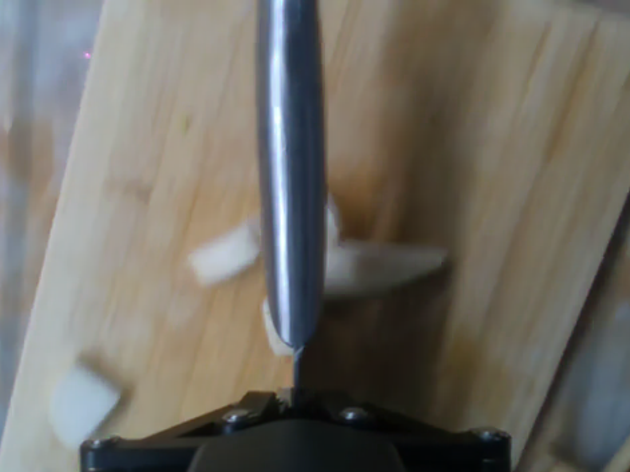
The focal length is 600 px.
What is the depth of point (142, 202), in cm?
26.5
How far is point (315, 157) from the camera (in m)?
0.147
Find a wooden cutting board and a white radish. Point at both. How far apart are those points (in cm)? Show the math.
Wooden cutting board: pixel (496, 95), depth ≈ 25.4 cm
White radish: pixel (86, 396), depth ≈ 27.1 cm
Offset across the image ≈ 22.1 cm
Depth offset = 27.1 - 25.4 = 1.7 cm
Straight-line distance = sqrt(offset across the image^2 + depth offset^2) = sqrt(22.1^2 + 1.7^2) = 22.2 cm
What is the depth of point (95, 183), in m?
0.264
